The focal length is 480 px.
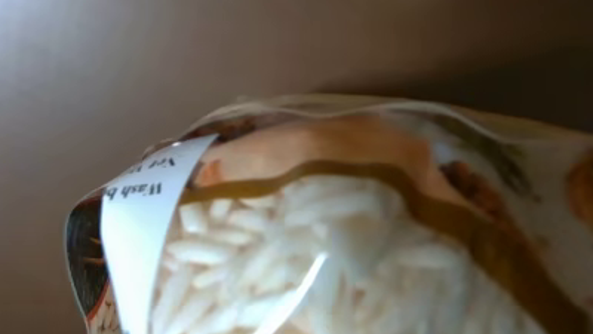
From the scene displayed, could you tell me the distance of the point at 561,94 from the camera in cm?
11.4

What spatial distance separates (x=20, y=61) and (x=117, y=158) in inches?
1.11

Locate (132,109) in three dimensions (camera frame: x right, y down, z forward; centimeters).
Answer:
(-3.7, -1.3, 10.7)

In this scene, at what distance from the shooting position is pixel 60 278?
4.62 inches

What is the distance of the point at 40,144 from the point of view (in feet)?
0.354

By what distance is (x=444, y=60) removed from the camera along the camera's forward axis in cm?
11.0

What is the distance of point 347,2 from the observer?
10.4cm

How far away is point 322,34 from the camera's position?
106mm

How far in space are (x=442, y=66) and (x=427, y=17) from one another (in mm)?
11

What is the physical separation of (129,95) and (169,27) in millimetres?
17

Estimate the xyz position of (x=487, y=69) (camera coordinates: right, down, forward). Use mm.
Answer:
(43, -22, 111)

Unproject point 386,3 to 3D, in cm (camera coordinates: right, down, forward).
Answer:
(1.9, -3.5, 10.5)

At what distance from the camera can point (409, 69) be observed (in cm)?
11.0

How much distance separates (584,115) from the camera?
11.5 cm

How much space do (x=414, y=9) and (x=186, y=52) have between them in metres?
0.050

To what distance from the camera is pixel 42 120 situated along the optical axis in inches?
4.18

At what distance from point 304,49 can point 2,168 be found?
7.4 centimetres

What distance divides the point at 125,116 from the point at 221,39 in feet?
0.090
